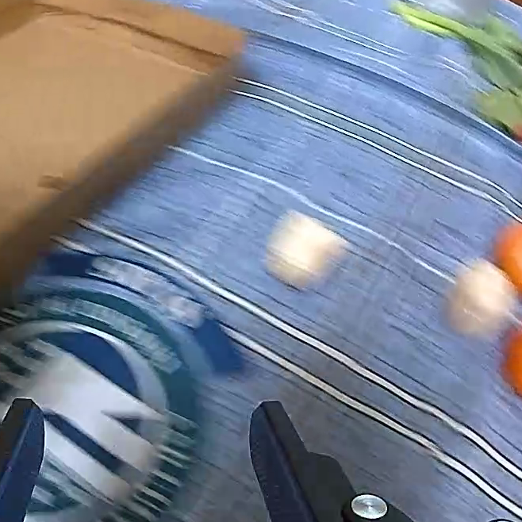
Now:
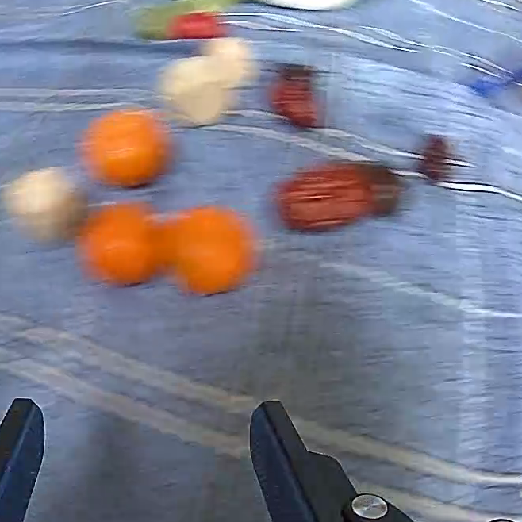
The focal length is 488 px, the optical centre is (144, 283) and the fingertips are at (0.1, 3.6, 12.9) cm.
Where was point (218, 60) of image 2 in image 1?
out of view
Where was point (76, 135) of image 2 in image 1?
[457, 215]
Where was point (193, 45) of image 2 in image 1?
out of view
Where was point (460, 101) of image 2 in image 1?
out of view
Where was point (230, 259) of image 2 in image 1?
out of view
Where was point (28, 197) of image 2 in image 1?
[476, 290]
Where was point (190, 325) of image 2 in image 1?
out of view
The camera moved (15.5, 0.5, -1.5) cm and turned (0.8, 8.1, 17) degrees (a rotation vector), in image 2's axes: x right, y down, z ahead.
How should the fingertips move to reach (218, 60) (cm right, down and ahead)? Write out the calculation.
Match in image 1: out of view, so can't triangulate
Depth by eye ≈ 24.6 cm
Right of the camera ≈ 4.1 cm
Down from the camera ≈ -12.2 cm
From the fingertips = (right, down, depth) - fingertips = (4.1, -12.2, 24.6) - (0.1, 3.6, 12.9) = (4.0, -15.8, 11.7) cm
Would the fingertips close on that exact spot? no
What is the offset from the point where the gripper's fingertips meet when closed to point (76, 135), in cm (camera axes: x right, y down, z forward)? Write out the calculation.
Match in image 1: (457, 215)
Lens distortion: too large to triangulate
Depth by eye ≈ 25.6 cm
Right of the camera ≈ -3.7 cm
Down from the camera ≈ -8.1 cm
From the fingertips = (right, down, depth) - fingertips = (-3.7, -8.1, 25.6) - (0.1, 3.6, 12.9) = (-3.8, -11.7, 12.7) cm
Would the fingertips close on that exact spot? no
